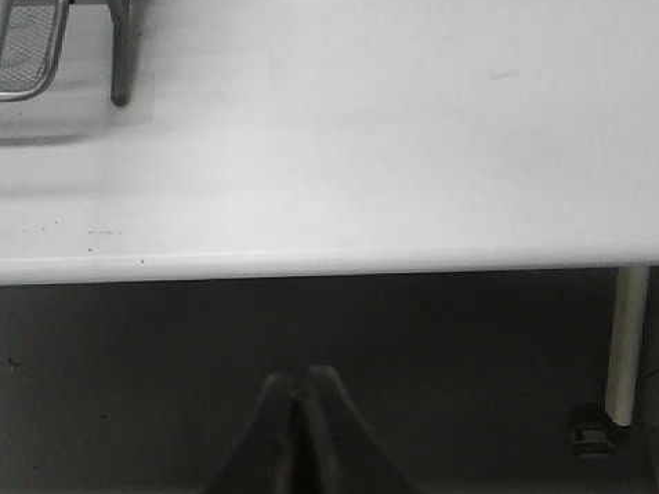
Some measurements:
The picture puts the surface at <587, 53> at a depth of four hundred forty-nine millimetres.
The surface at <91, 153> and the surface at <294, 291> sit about seven hundred eighty millimetres from each other.
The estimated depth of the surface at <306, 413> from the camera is ninety-five millimetres.
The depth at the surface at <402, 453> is one thousand ninety-five millimetres.
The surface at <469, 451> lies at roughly one thousand ninety-five millimetres from the camera.
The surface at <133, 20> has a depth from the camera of four hundred sixty-five millimetres.
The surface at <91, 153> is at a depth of four hundred twenty-one millimetres.
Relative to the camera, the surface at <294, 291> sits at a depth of one thousand one hundred eighty-three millimetres.
